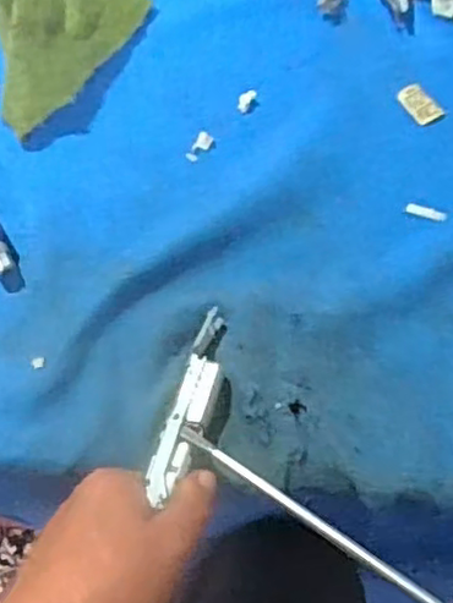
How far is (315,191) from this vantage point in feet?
1.52

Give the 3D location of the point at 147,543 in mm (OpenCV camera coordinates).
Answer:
(-33, 103, 314)

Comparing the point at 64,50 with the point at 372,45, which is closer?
the point at 64,50

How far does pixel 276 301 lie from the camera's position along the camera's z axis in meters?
0.42

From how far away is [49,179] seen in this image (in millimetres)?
441

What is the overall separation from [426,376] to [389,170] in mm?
127

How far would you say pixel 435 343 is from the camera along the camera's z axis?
433 mm

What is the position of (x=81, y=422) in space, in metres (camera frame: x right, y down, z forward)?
(-0.073, 0.061, 0.378)

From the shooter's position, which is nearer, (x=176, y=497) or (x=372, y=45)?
(x=176, y=497)

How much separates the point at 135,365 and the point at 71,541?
109 millimetres

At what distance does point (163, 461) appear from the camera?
14.10 inches

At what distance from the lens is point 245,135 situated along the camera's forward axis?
47.3 centimetres

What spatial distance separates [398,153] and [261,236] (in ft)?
0.34

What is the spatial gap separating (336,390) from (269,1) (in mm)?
257

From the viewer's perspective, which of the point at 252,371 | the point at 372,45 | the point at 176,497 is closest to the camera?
the point at 176,497

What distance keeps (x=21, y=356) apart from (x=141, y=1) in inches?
9.41

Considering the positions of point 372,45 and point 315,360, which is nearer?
point 315,360

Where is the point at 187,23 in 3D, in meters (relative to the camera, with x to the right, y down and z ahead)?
(-0.027, -0.163, 0.503)

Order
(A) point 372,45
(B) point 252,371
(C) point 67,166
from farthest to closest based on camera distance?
(A) point 372,45 → (C) point 67,166 → (B) point 252,371

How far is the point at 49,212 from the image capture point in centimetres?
43.1

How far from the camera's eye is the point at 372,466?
0.39m

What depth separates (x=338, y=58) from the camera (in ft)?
1.67

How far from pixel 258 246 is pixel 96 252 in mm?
88
